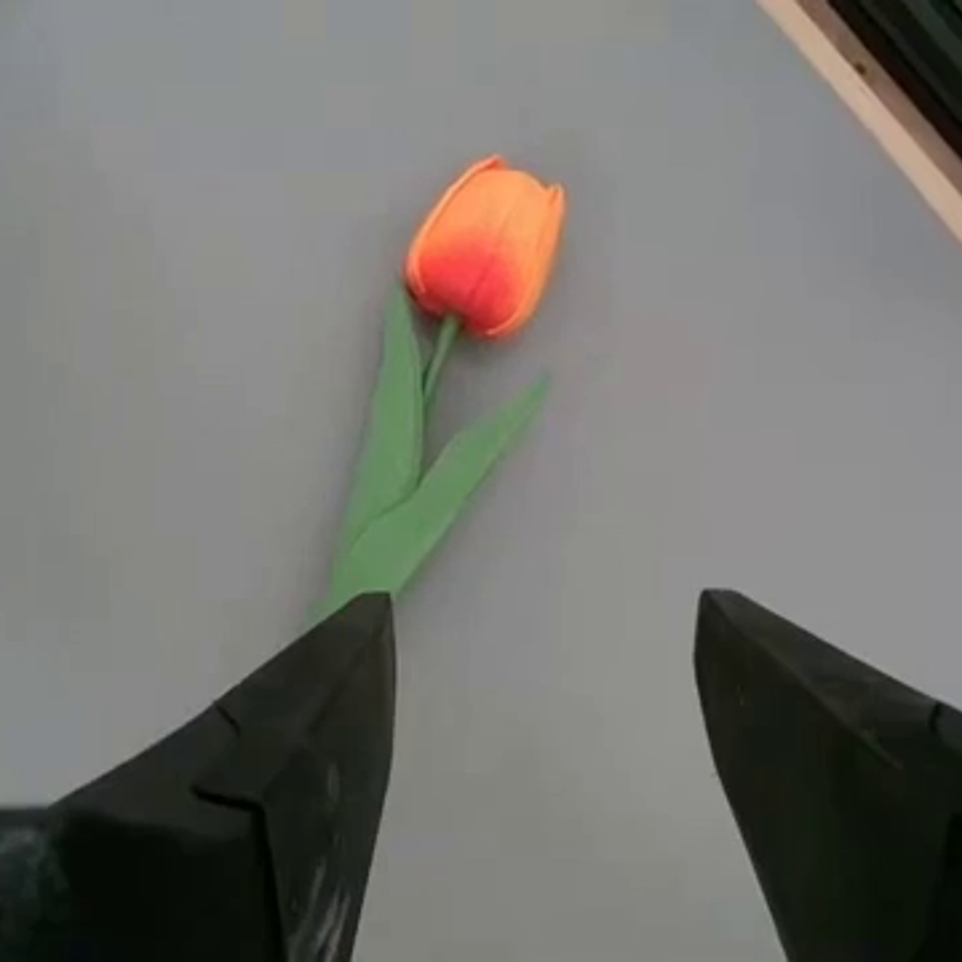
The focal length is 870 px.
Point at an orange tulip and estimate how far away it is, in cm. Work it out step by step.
Pixel: (482, 255)
Endpoints: (454, 315), (524, 174)
Size in the image = √((524 - 454)² + (315 - 174)²) = 157 px
Physical size ≈ 3.9 cm
Depth = focal length · physical size / size in the image = 870 · 3.9 / 157 = 21.6 cm
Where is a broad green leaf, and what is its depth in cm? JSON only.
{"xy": [396, 543], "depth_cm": 21.5}
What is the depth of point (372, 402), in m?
0.225
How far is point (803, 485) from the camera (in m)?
0.238
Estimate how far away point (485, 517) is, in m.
0.225
